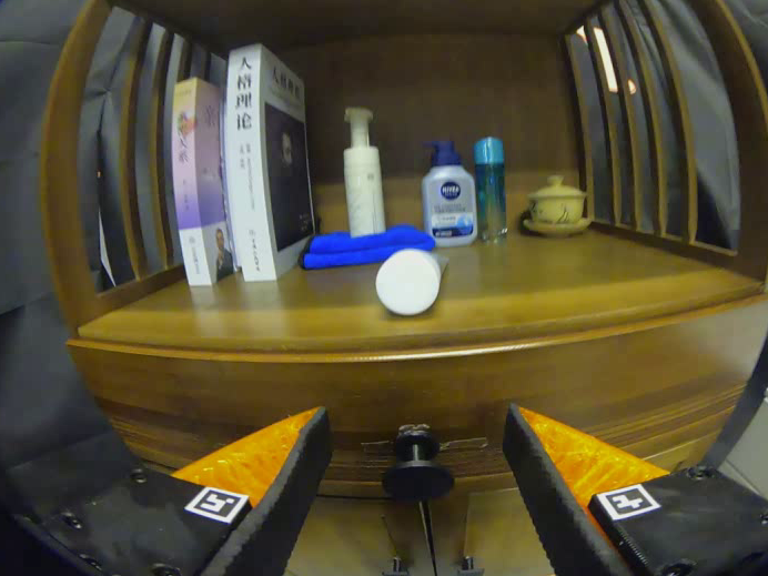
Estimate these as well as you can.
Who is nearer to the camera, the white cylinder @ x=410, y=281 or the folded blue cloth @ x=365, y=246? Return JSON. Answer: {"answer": "white cylinder"}
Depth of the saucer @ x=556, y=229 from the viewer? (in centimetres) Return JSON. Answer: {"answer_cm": 42.1}
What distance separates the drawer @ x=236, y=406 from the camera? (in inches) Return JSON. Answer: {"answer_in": 7.3}
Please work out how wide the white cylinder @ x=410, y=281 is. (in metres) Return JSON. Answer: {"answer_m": 0.037}
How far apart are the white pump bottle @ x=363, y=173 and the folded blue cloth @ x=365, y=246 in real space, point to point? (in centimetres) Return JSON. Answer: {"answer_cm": 10.5}
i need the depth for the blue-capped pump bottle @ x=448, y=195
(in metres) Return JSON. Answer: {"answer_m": 0.398}
